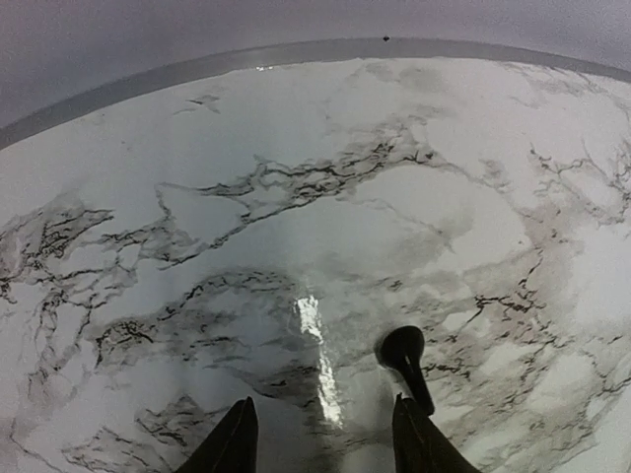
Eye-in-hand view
Q1. Give me the range from the camera to the spot at (357, 364). Reply in plain English.
A1. Roughly 10.8 cm.

Q2. I'd like the distance from the camera to the spot at (232, 282). Reply in plain English.
A2. Roughly 11.4 cm.

Q3. Depth-wise, the spot at (540, 32) or the spot at (362, 415): which comes first? Reply in plain English.
A3. The spot at (362, 415) is nearer the lens.

